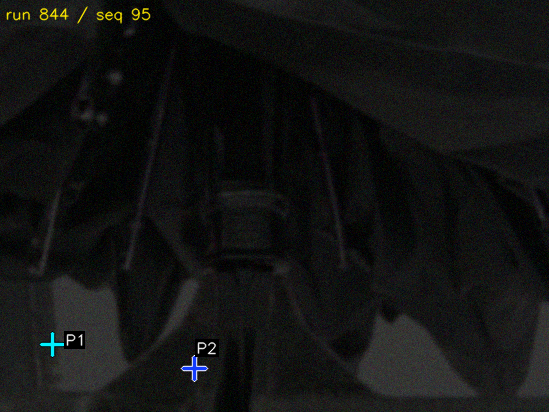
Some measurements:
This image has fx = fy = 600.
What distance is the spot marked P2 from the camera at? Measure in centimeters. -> 8.7 cm
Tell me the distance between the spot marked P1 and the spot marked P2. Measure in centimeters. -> 60.1 cm
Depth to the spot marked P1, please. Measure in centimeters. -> 63.1 cm
